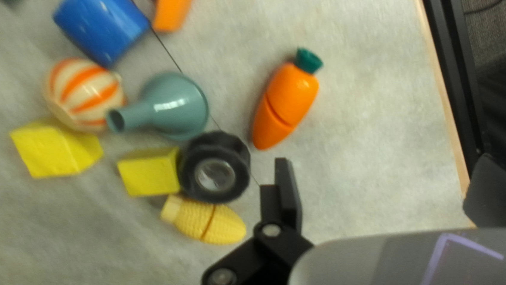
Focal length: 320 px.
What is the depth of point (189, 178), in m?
0.25
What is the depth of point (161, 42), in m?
0.23
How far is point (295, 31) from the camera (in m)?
0.23
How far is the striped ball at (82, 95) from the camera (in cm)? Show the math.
Actual span ≈ 4.4 cm
Edge pixels: (67, 125), (99, 65)
Span in the image = √((99 − 67)² + (125 − 65)²) = 68 px
Distance from the camera = focal length × actual span / span in the image = 320 × 4.4 / 68 = 20.7 cm
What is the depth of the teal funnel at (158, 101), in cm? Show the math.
Actual span ≈ 4.0 cm
Edge pixels: (155, 128), (162, 74)
Span in the image = √((162 − 155)² + (128 − 74)²) = 54 px
Distance from the camera = focal length × actual span / span in the image = 320 × 4.0 / 54 = 23.7 cm
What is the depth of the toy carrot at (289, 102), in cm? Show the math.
Actual span ≈ 3.2 cm
Edge pixels: (266, 90), (306, 112)
Span in the image = √((306 − 266)² + (112 − 90)²) = 46 px
Distance from the camera = focal length × actual span / span in the image = 320 × 3.2 / 46 = 22.3 cm
